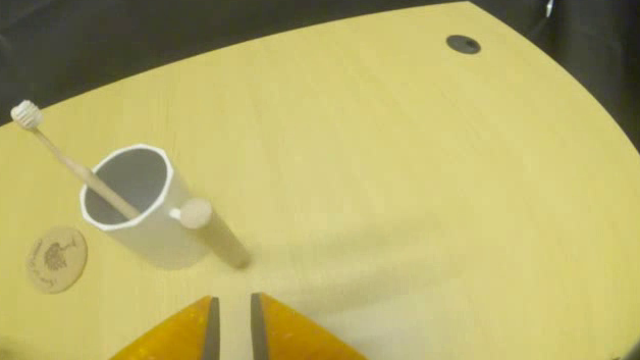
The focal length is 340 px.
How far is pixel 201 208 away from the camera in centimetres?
19.1

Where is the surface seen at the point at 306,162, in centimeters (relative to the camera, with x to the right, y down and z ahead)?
(-1.4, -2.0, 33.7)

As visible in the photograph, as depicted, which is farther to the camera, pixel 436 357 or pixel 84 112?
pixel 84 112

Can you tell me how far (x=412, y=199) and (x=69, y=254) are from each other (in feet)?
1.199

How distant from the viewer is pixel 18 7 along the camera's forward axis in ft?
1.062

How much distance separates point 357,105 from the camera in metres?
0.382

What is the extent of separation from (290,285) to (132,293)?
151mm

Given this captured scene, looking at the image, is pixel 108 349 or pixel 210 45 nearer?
pixel 108 349

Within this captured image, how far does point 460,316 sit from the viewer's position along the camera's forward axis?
0.754 feet

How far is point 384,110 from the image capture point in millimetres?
373

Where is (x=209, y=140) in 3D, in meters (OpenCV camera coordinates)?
(-0.131, -0.053, 0.370)

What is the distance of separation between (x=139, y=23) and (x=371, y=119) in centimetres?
47.0

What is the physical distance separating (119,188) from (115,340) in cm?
16.8

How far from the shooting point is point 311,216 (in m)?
0.300

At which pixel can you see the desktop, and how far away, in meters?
[391, 181], 0.315 meters

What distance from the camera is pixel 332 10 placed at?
1.845ft

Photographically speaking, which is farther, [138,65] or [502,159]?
[138,65]

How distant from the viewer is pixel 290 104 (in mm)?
395
